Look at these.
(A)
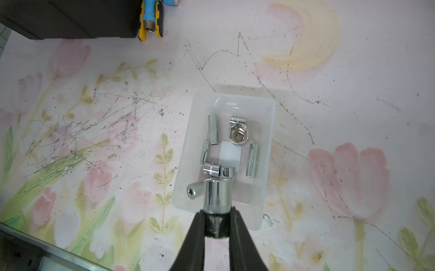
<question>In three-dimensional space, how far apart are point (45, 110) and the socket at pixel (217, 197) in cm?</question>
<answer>48.7</answer>
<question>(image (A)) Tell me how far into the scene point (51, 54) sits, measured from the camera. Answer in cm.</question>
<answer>38.8</answer>
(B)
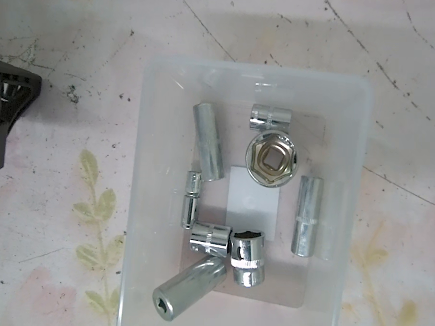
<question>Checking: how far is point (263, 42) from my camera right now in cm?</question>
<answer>22.2</answer>
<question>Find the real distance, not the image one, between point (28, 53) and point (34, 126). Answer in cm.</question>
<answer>5.2</answer>
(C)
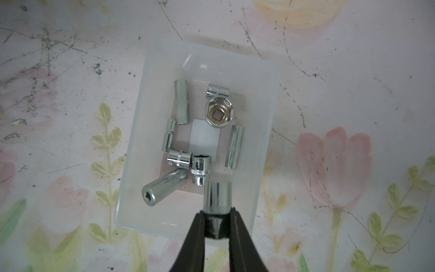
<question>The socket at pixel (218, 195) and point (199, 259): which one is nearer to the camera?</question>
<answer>point (199, 259)</answer>
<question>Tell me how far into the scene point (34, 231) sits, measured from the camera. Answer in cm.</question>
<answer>18.4</answer>
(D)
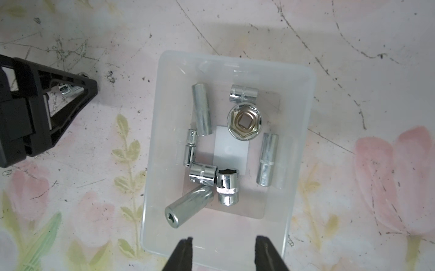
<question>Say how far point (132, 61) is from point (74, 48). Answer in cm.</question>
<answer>7.2</answer>
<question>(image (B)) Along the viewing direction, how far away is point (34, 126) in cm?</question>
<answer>26.1</answer>
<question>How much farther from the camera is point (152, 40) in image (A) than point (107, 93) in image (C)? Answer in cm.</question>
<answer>14.8</answer>
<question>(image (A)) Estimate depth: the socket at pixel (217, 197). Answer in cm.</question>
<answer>8.9</answer>
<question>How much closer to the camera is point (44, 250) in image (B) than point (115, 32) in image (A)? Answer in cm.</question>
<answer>7.3</answer>
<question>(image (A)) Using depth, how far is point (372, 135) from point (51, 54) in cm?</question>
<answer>69.8</answer>
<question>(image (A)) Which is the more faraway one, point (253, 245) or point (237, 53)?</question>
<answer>point (237, 53)</answer>
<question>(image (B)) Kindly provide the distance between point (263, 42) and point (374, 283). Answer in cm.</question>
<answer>17.2</answer>
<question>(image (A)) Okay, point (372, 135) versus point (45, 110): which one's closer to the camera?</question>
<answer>point (372, 135)</answer>
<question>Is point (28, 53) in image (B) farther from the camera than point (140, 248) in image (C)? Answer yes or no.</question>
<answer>yes</answer>
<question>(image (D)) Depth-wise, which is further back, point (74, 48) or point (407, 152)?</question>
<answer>point (74, 48)</answer>
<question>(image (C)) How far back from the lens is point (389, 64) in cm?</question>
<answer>20.6</answer>
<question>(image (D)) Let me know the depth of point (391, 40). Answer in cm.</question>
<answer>18.7</answer>
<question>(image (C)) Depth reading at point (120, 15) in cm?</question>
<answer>19.0</answer>
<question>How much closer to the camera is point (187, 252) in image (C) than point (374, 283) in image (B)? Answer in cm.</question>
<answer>14.6</answer>
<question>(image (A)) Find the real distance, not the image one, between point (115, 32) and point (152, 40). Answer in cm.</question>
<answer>8.5</answer>
